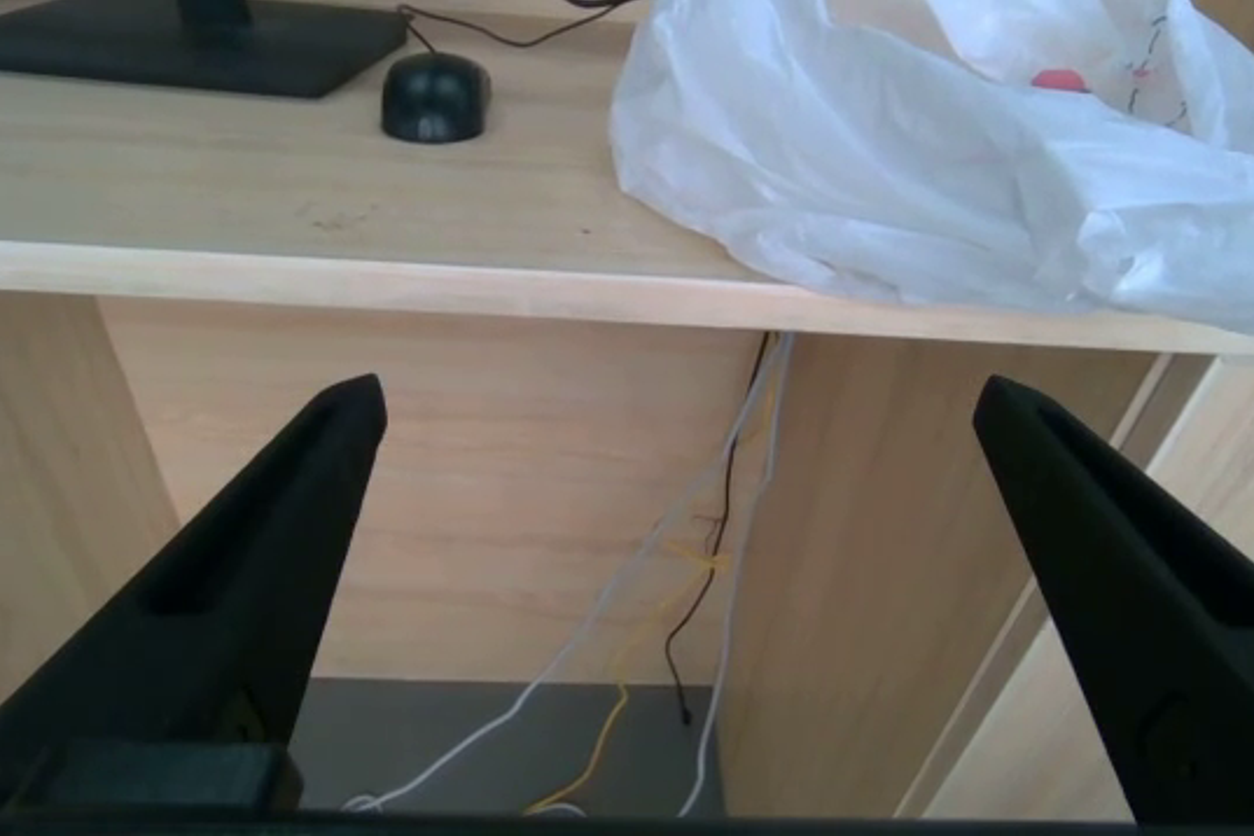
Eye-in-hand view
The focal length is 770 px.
The mouse is roughly 0.049 m across.
Out of the bag and the mouse, the one further from the camera is the mouse.
Straight-line distance, the mouse located at (x=435, y=89) to the bag located at (x=897, y=178): 0.234 m.
